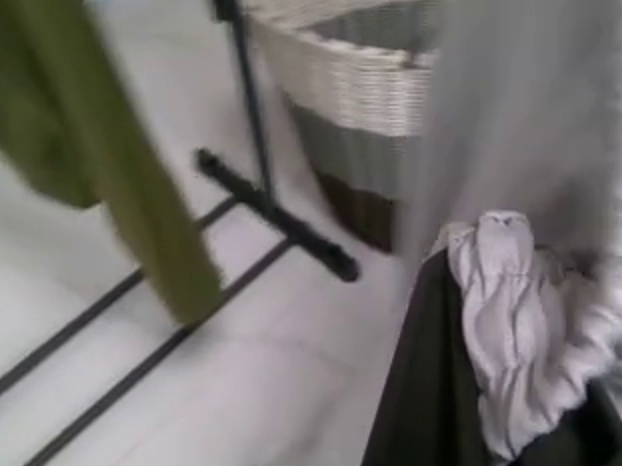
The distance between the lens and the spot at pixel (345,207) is 1.12 m.
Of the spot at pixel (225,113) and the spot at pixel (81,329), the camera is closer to the spot at pixel (81,329).
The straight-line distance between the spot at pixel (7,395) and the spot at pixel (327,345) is 0.50 m.
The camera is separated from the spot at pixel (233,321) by 1.13 m.
